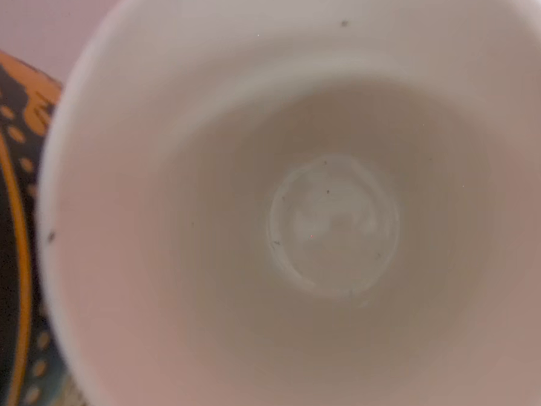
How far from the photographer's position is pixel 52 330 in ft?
0.220

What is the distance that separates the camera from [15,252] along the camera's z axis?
2.43 inches

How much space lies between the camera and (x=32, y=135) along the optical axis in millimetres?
71

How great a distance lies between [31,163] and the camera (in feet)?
0.223

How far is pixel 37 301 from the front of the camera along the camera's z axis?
0.064 meters

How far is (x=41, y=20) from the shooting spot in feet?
0.633

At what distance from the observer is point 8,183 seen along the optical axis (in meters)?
0.063

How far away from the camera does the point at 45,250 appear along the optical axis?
64mm
